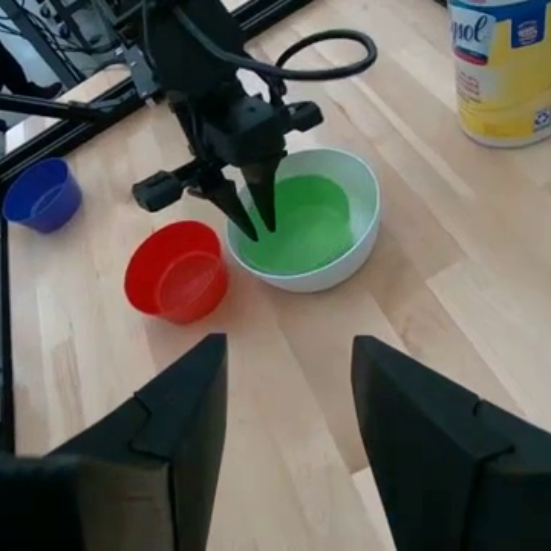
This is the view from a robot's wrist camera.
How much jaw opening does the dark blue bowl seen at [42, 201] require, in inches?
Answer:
I'd put it at 4.1 inches.
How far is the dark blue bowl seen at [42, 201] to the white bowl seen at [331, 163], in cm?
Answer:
It comes to 47.0 centimetres.
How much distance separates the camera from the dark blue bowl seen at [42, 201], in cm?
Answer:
The dark blue bowl seen at [42, 201] sits about 76.1 centimetres away.
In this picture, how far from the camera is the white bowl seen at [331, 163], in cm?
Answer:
Its depth is about 52.4 centimetres.
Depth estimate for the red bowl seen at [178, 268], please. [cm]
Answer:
Roughly 57.5 centimetres from the viewpoint.
